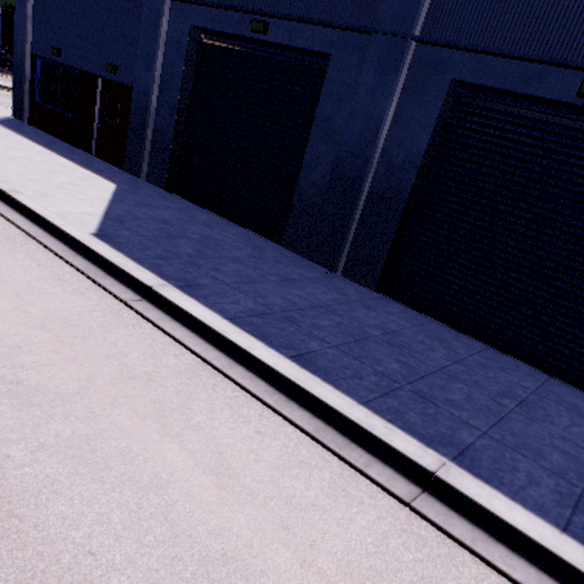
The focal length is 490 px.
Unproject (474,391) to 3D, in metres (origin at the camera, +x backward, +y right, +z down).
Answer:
(-7.34, 2.79, 1.56)

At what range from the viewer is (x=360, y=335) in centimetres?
827

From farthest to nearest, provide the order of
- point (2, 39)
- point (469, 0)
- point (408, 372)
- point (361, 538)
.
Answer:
point (2, 39) → point (469, 0) → point (408, 372) → point (361, 538)

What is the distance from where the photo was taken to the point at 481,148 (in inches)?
404

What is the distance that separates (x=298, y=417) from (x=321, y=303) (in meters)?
3.98

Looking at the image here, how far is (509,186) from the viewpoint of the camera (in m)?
9.93

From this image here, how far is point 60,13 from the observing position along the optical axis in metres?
18.8

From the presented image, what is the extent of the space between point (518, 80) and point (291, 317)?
19.6ft

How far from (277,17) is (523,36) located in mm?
5802

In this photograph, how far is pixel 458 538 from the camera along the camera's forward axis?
4326 mm

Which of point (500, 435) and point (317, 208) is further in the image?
point (317, 208)

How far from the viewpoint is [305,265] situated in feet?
38.9

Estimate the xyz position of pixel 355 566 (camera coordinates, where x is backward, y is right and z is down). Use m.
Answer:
(-3.75, 0.53, 2.27)

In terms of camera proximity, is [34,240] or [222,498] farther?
[34,240]

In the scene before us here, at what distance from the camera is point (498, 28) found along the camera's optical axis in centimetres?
971

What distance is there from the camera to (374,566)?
3.80 m

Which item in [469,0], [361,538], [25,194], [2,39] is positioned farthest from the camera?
[2,39]

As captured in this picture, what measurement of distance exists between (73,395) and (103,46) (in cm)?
1570

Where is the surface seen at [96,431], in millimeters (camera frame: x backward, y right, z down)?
(-4527, -1856, 1342)

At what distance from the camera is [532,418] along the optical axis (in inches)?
274

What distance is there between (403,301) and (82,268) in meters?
6.81

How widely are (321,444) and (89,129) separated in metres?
16.6
